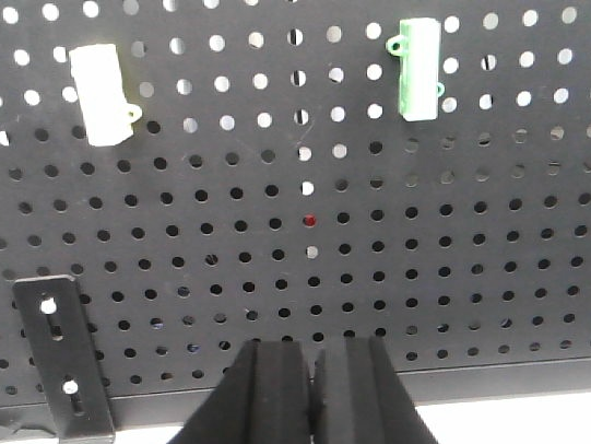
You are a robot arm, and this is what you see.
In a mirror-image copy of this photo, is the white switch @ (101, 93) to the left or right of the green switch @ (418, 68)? right
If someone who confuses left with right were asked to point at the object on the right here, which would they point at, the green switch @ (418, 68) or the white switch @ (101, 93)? the white switch
